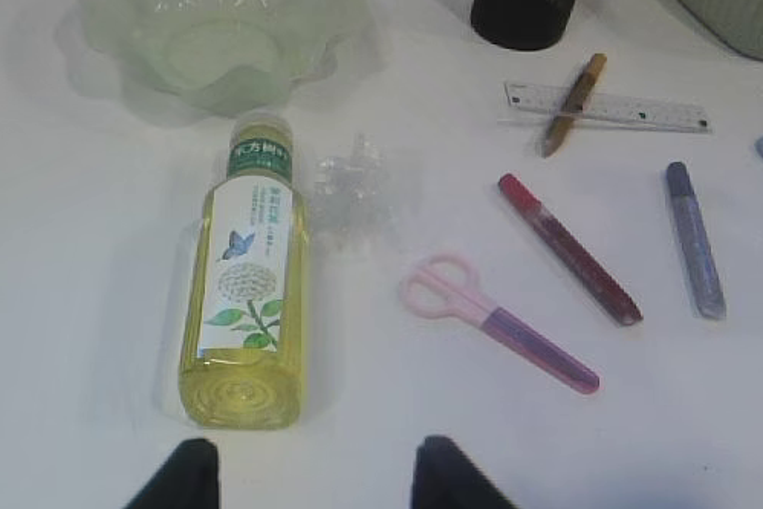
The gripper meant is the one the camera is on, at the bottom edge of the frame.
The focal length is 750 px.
the bottle seen at (242, 363) forward offset from fingertips along the gripper's axis:
21.0 cm.
end effector lateral offset to the bottle seen at (242, 363):
Left by 3.1 cm.
TCP to the pink scissors seen at (456, 294) along tool axis:
32.2 cm.
the pink scissors seen at (456, 294) offset from gripper (L/R):
Right by 8.8 cm.
